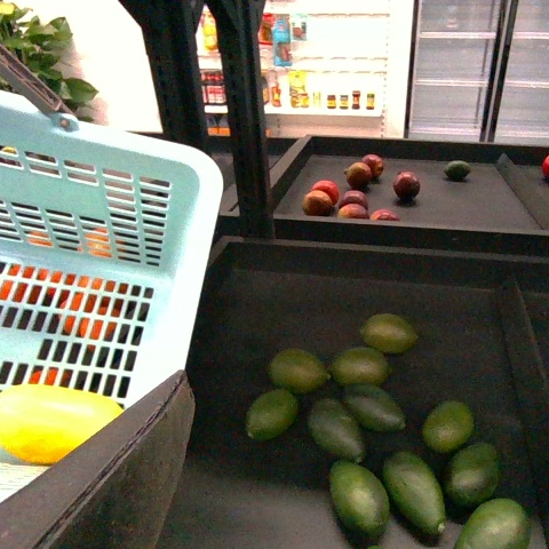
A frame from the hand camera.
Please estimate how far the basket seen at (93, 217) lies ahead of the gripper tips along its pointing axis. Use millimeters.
318 mm
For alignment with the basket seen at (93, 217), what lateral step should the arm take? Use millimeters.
Left by 233 mm
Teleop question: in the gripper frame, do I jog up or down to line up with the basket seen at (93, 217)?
Down
